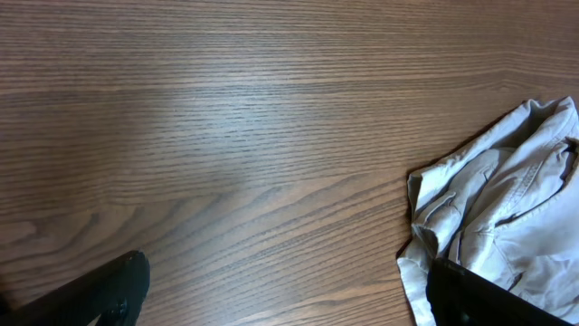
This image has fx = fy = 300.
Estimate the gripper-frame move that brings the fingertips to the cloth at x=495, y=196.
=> 24.5 cm right, then 11.5 cm down, then 22.6 cm forward
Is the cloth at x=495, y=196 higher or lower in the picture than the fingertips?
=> higher
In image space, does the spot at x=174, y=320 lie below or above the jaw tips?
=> below
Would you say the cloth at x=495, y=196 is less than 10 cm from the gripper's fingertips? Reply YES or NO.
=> NO
